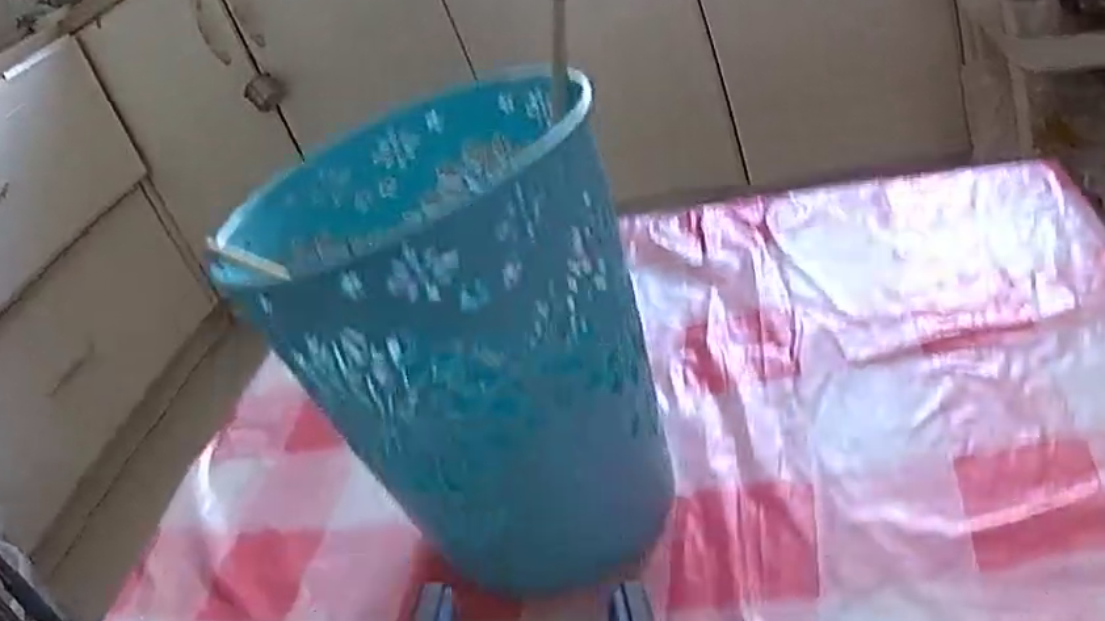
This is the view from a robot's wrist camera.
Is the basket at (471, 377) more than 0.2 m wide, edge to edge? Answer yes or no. No
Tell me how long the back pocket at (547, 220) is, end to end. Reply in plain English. This image doesn't seem to have a back pocket in it.
